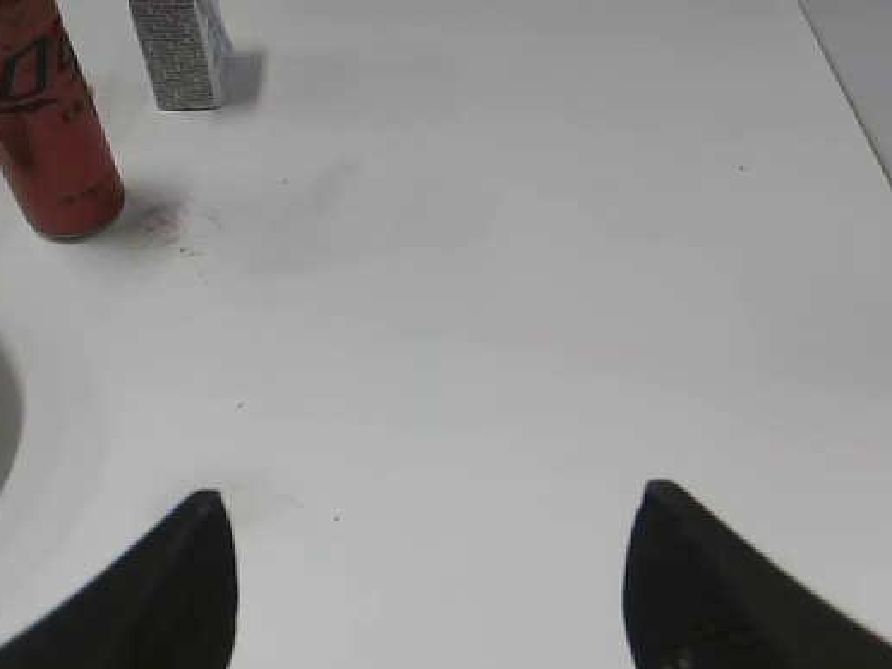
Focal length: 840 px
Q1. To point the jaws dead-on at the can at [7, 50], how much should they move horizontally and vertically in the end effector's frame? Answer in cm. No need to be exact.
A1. left by 17, up by 5

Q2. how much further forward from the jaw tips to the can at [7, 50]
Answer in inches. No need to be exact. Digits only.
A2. 11

